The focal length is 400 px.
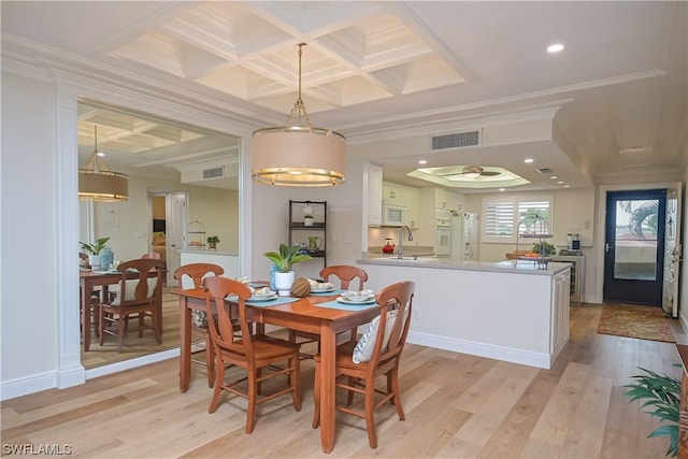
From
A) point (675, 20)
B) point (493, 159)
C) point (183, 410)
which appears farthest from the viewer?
point (493, 159)

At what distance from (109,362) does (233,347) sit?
167cm

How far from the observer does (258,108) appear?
4078 millimetres

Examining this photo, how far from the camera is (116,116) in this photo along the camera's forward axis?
3.59 m

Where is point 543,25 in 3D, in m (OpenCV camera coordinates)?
(1.17, -1.20, 2.37)

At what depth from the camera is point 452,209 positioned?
7.96 meters

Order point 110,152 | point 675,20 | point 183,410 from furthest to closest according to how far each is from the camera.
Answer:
point 110,152 > point 183,410 > point 675,20

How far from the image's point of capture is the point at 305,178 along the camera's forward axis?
307 cm

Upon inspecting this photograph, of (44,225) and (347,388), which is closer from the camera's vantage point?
(347,388)

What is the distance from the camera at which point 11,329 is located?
116 inches

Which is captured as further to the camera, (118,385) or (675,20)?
(118,385)

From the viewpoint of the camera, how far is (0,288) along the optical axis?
2.88 m

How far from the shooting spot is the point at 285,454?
7.47 feet

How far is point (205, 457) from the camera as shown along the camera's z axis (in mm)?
2236

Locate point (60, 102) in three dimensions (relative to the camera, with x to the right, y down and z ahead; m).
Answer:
(-2.21, -0.99, 3.14)

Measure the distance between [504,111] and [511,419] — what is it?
2693 mm

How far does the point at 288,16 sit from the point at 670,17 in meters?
2.14

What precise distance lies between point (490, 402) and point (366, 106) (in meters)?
2.82

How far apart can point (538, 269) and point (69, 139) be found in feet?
14.1

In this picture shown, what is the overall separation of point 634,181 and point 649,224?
81 centimetres

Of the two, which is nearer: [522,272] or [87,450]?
[87,450]

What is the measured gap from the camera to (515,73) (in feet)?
10.0

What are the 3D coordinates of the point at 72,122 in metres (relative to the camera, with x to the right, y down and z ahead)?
(-2.16, -0.86, 3.20)
